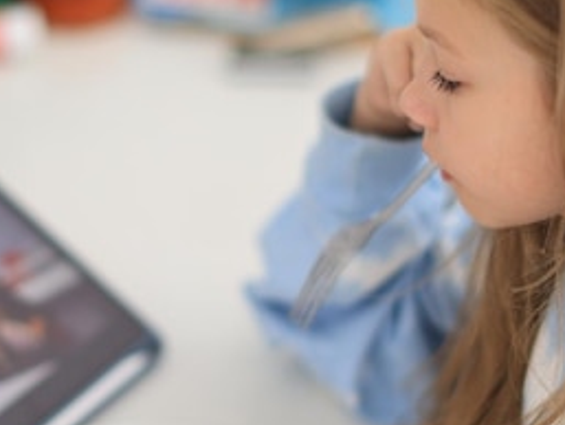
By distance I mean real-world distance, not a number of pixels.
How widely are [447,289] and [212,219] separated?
8.9 inches

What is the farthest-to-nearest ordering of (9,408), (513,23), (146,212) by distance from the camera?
1. (146,212)
2. (9,408)
3. (513,23)

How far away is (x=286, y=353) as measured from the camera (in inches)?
42.1

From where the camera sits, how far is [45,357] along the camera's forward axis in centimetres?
102

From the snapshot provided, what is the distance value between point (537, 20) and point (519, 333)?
23cm

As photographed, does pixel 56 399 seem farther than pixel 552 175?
Yes

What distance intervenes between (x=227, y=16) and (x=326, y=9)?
10 cm

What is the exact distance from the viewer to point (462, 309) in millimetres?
1036

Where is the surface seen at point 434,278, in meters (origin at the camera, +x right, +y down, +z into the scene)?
(0.10, 0.04, 1.06)

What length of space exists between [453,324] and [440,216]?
0.24 feet

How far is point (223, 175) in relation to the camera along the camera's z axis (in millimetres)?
1270

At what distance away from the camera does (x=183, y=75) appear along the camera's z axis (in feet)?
4.69

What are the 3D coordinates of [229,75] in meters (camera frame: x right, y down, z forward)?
(-0.05, -0.12, 1.43)

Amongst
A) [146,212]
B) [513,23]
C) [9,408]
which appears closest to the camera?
[513,23]

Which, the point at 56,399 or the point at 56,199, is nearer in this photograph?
the point at 56,399

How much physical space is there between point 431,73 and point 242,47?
653mm

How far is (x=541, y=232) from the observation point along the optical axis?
911 millimetres

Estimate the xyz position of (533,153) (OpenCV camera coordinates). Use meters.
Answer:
(0.13, -0.03, 0.80)

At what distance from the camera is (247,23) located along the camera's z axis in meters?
1.50

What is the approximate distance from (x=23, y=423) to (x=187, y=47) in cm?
59

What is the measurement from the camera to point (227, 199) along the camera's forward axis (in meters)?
1.24

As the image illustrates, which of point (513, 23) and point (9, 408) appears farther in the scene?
point (9, 408)

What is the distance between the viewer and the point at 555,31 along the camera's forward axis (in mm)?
755
